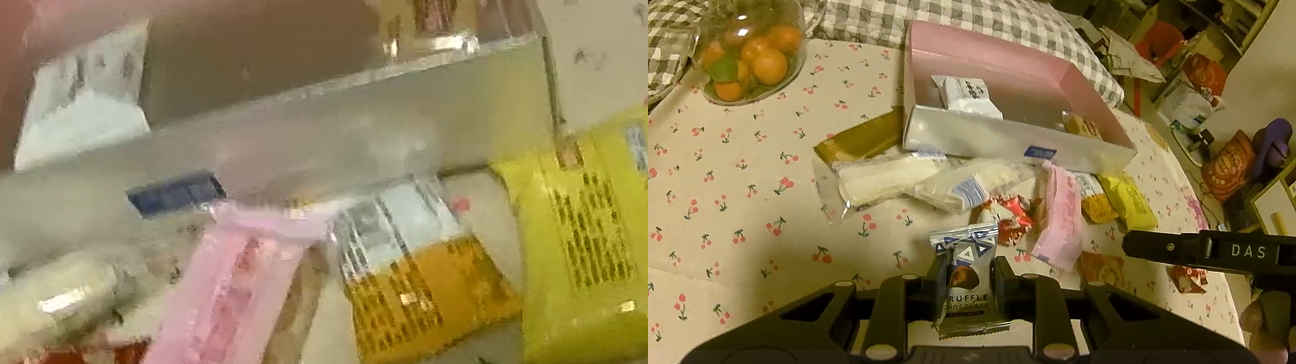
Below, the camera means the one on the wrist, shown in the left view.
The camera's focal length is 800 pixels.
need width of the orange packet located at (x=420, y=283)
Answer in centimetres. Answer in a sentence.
I'd say 4 cm.
